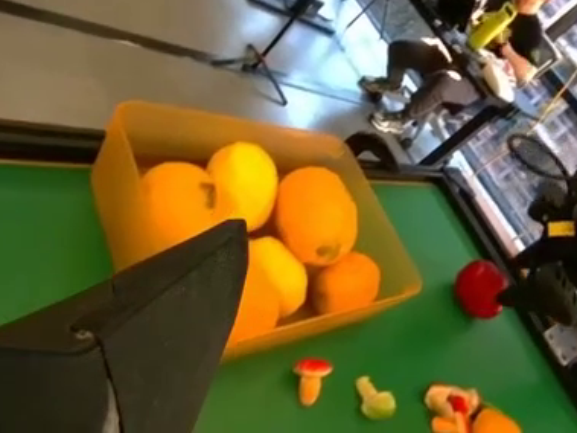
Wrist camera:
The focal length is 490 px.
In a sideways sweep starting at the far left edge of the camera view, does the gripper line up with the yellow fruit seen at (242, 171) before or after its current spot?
before
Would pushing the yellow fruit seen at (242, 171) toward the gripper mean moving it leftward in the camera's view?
no
